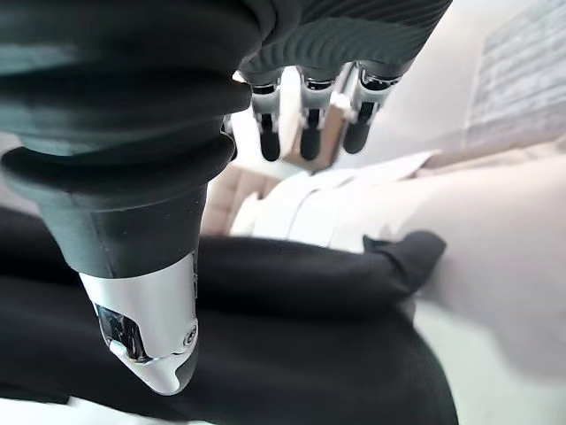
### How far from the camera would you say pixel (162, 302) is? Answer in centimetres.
Around 6.9 centimetres

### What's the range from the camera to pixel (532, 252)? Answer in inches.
Around 12.6 inches

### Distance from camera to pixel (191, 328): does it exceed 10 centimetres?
No

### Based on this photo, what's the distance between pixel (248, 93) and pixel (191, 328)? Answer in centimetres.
Around 6.6 centimetres

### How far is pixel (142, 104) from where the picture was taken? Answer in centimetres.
Around 4.6 centimetres

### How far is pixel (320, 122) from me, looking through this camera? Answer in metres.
Around 0.170 metres

